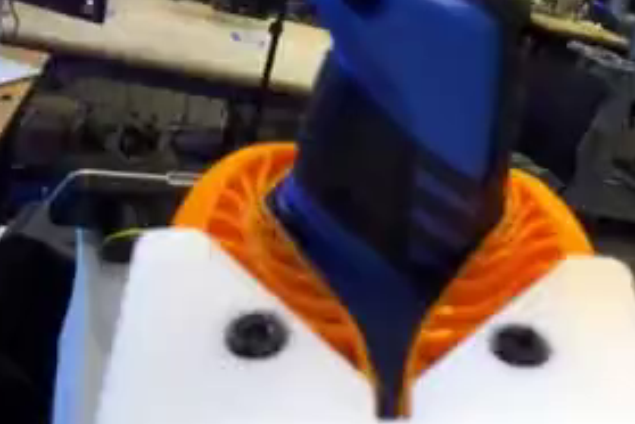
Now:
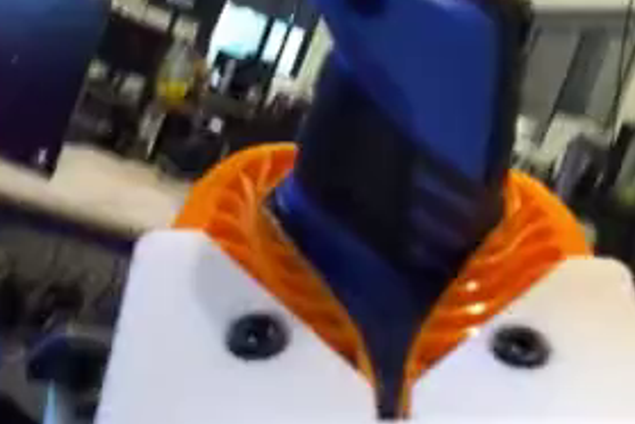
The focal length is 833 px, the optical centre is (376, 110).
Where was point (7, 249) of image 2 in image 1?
[79, 98]
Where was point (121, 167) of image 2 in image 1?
[175, 6]
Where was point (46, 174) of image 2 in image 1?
[99, 21]
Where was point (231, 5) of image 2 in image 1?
out of view
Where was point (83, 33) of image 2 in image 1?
out of view
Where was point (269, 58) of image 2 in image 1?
out of view
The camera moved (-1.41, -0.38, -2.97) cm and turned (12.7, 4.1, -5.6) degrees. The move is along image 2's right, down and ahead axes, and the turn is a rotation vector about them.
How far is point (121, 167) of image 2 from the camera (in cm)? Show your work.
Match in image 1: (175, 6)
Lens distortion: small
Corrected for the turn = (175, 6) rotated by (-12.7, -4.1, 5.6) degrees = (114, 169)
Disparity in x = 114 - 121 = -7 px, too small to triangulate
Estimated depth: about 306.2 cm
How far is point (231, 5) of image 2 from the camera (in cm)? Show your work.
Match in image 1: out of view, so can't triangulate
Estimated depth: about 685.9 cm
